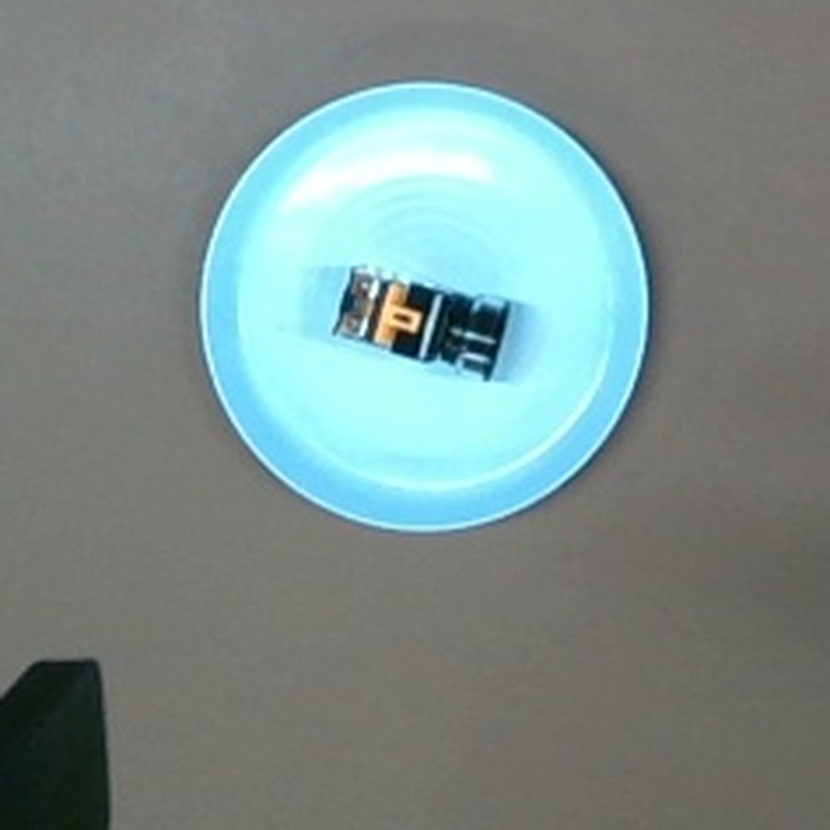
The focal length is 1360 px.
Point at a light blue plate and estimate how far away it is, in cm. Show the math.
Pixel: (450, 187)
Endpoints: (201, 308), (646, 308)
Size in pixels = 646 - 201 = 445 px
True size ~ 18.6 cm
Distance from the camera = focal length * true size / size in pixels = 1360 * 18.6 / 445 = 56.8 cm
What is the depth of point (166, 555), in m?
0.583
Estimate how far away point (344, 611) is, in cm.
58.1
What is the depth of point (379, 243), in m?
0.577
